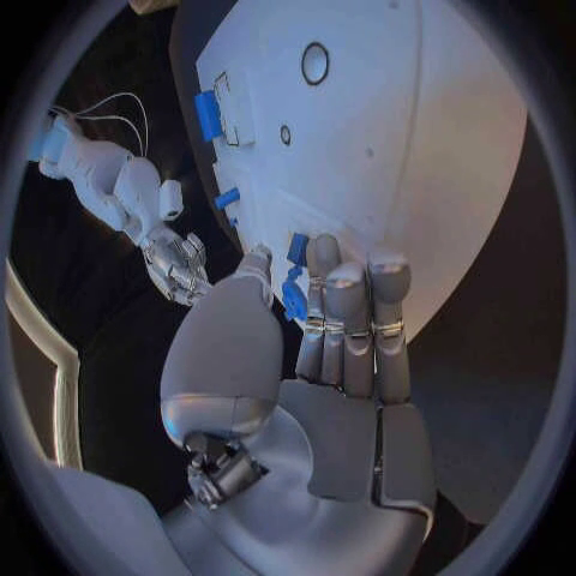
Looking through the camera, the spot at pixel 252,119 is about 134 millimeters away.
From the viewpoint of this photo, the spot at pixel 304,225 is 153 millimeters away.
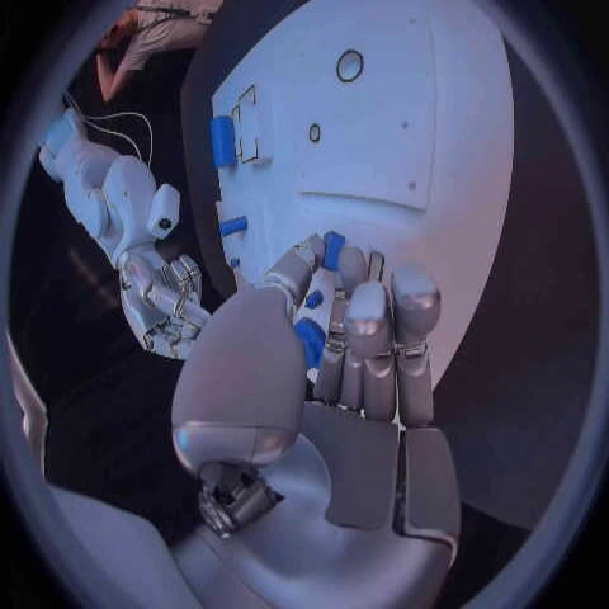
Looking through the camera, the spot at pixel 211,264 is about 462 millimeters away.
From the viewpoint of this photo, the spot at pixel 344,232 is 136 millimeters away.
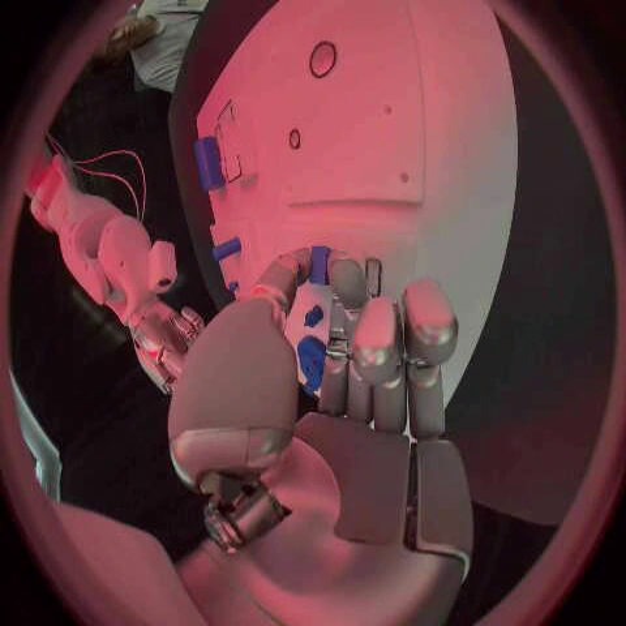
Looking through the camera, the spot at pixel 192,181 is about 302 millimeters away.
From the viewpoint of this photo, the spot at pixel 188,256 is 482 millimeters away.
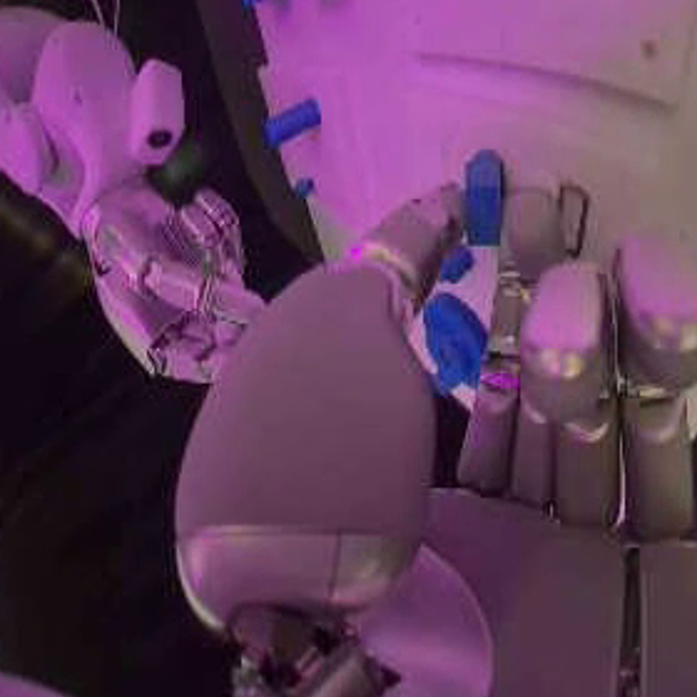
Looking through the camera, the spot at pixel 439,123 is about 136 millimeters away.
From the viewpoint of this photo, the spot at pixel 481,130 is 118 millimeters away.
